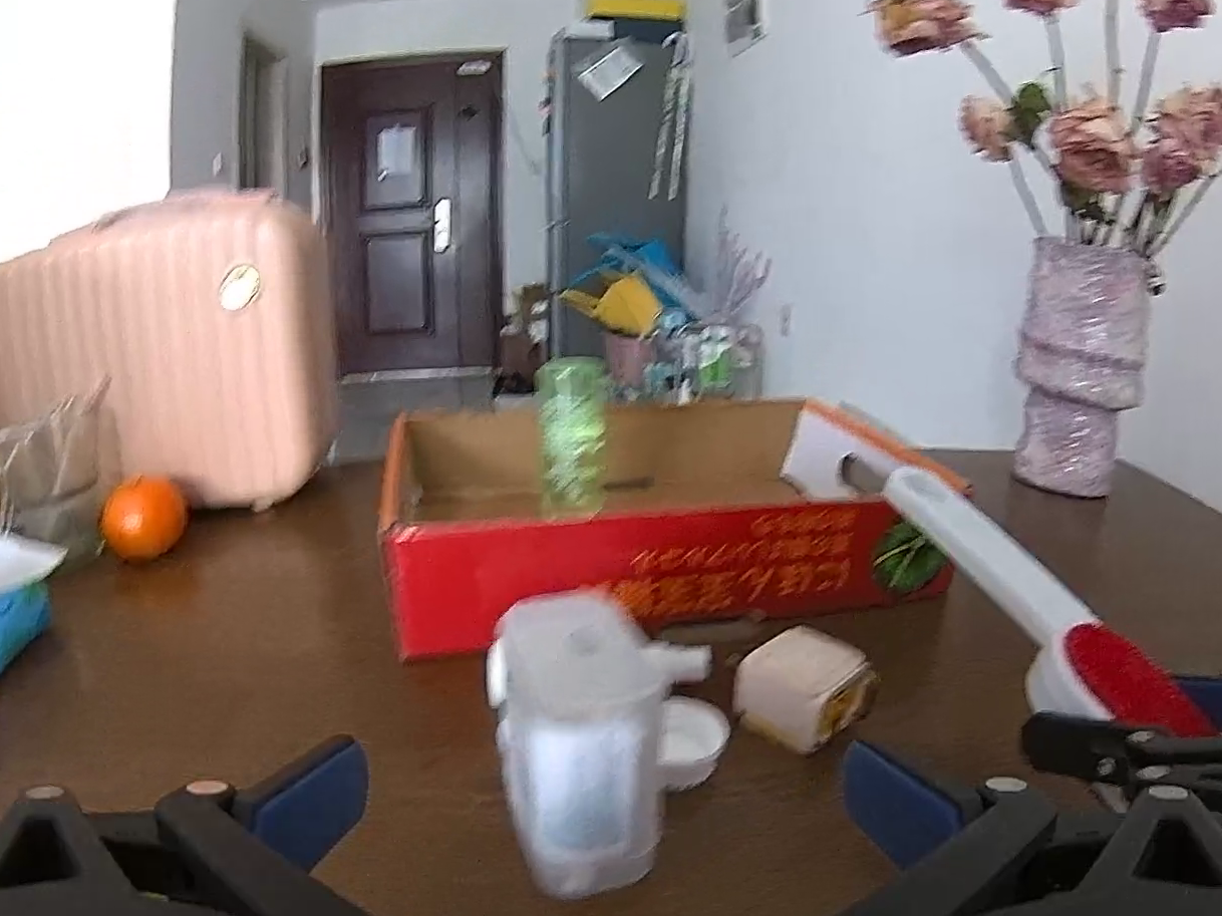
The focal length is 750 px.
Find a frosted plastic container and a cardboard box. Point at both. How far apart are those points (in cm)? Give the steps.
Frosted plastic container: pixel (575, 678), depth ≈ 21.9 cm
Cardboard box: pixel (731, 511), depth ≈ 37.0 cm
Difference in the image plane ≈ 9.2 cm
Depth difference = 37.0 − 21.9 = 15.1 cm
Total distance = √(difference in the image plane² + depth difference²) = √(9.2² + 15.1²) = 17.7 cm
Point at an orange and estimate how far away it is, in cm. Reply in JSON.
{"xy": [146, 511], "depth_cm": 45.2}
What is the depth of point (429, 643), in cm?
36.7
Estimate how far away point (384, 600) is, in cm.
42.7
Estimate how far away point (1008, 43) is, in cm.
84.7
